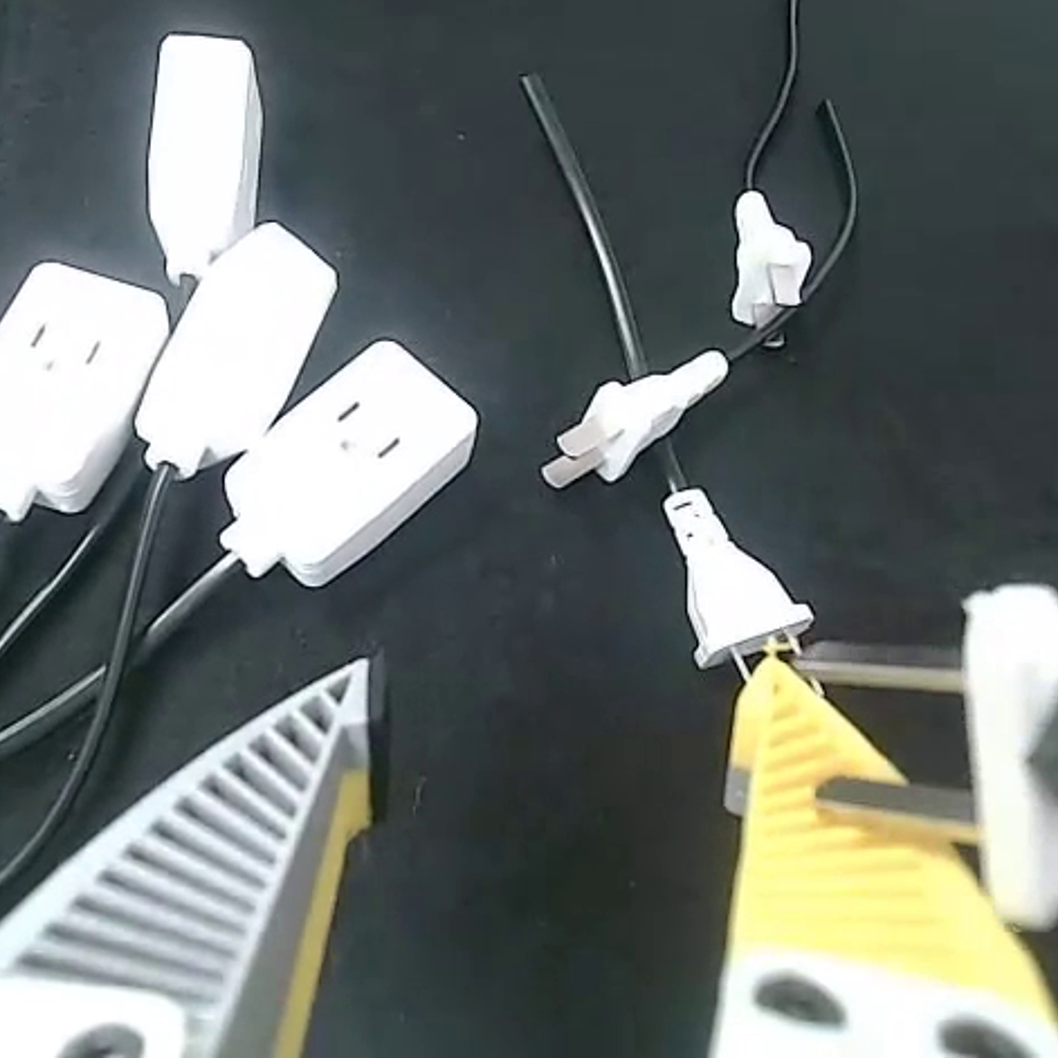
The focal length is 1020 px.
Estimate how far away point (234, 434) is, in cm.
21.1
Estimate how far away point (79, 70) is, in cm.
27.4
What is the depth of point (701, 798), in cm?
20.7
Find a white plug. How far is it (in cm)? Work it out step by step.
Pixel: (39, 423)
Edge pixels: (1, 509), (105, 280)
Span in pixels = sqrt((105 - 1)**2 + (509 - 280)**2) = 252 px
Real span ~ 5.4 cm
Depth = focal length * real span / span in pixels = 1020 * 5.4 / 252 = 21.9 cm
